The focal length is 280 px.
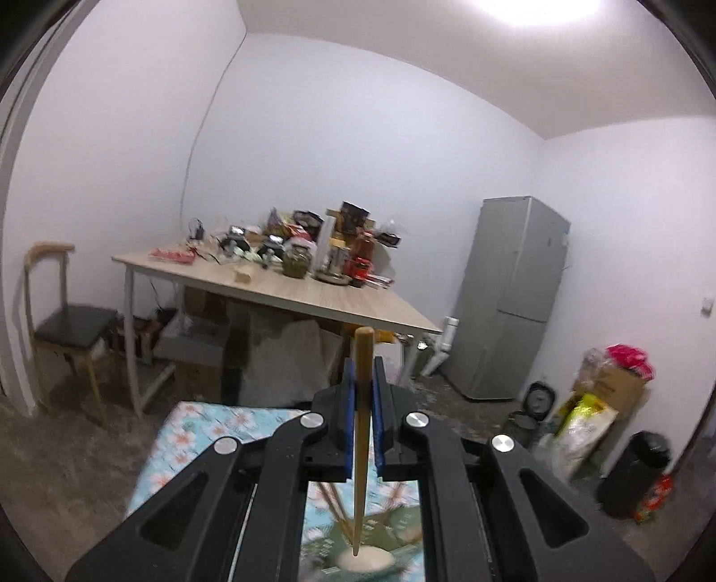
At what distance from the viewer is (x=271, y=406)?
1.327 m

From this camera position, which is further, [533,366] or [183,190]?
[533,366]

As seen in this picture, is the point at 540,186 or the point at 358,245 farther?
the point at 540,186

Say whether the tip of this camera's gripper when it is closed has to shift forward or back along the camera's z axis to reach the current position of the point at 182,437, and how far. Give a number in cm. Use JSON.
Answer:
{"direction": "forward", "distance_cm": 28.7}

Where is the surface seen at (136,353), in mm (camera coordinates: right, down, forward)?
(-1293, 297, 1200)

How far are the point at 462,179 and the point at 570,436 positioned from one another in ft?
6.972

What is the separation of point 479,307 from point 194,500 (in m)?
2.188

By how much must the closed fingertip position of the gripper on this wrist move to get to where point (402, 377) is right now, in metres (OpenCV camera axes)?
(0.164, 0.244, 0.852)

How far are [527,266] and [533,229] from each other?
0.900 feet

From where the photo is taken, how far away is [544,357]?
1.922m

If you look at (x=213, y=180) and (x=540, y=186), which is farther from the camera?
(x=540, y=186)

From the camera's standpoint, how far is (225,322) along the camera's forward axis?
124.8cm

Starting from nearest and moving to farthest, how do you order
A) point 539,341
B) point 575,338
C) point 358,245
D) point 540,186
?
point 358,245
point 575,338
point 539,341
point 540,186

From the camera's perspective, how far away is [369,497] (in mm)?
416

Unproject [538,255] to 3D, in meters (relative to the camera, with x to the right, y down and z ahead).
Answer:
(1.330, -0.343, 1.699)

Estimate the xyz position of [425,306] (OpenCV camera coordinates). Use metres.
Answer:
(0.585, 0.043, 2.341)

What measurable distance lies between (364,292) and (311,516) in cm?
95.6

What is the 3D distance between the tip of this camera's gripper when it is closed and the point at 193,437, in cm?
50.5

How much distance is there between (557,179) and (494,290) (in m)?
1.435

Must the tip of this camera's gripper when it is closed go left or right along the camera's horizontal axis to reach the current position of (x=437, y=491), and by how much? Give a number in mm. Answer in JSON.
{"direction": "right", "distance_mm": 19}

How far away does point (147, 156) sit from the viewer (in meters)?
1.160

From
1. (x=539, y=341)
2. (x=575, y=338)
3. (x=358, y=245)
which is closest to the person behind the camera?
(x=358, y=245)

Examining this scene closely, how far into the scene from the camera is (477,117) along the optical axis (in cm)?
198.7

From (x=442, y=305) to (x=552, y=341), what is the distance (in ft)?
3.437

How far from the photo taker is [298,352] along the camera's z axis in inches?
55.79

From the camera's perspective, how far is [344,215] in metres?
1.666

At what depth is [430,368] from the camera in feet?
7.152
